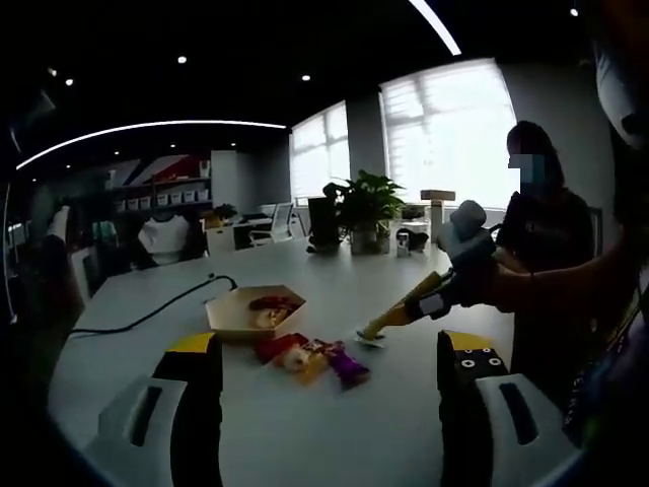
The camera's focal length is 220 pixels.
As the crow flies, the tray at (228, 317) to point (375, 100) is 298.7cm.
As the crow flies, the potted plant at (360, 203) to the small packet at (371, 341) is 66.9cm.
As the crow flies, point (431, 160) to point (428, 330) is 227.3cm.
